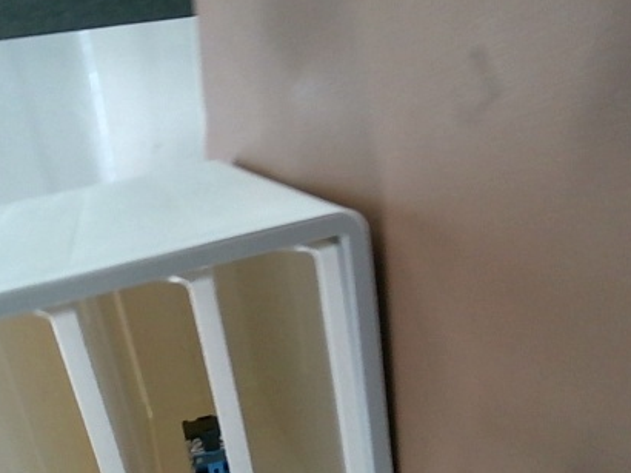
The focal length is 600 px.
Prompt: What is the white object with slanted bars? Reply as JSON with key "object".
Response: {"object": "slatted plastic container"}

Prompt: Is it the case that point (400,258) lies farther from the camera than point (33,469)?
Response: No.

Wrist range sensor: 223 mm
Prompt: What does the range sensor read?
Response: The wrist range sensor reads 223 mm.

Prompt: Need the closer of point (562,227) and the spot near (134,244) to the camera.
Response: Point (562,227).

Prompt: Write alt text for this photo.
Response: A blurry close-up of a pale slatted container beside a plain pinkish-brown surface.

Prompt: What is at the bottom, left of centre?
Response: It is a small black and blue object seen between the bars.

